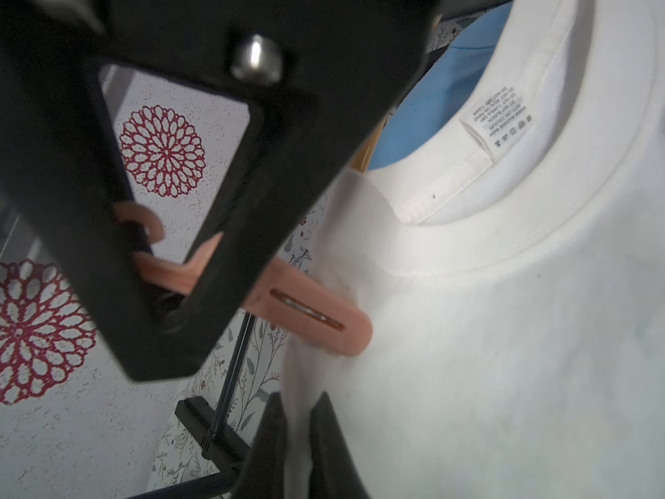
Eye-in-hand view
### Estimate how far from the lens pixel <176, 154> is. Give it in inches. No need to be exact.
Approximately 21 inches.

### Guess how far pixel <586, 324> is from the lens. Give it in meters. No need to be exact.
Pixel <586, 324> sits about 0.12 meters away.

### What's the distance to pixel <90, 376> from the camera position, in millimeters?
Looks like 442 millimeters.

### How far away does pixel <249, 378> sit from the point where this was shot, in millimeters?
Looks like 442 millimeters.

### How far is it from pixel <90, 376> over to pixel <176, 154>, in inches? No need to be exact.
It's about 16 inches.

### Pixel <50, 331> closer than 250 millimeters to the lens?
No

